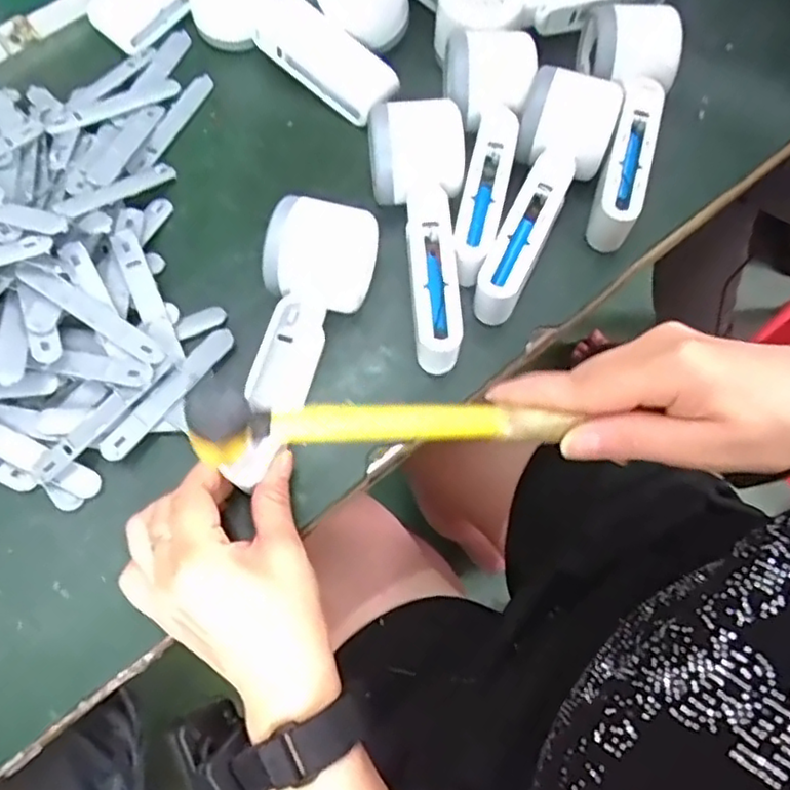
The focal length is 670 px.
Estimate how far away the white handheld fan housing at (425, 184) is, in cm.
39.1
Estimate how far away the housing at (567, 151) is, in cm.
40.1
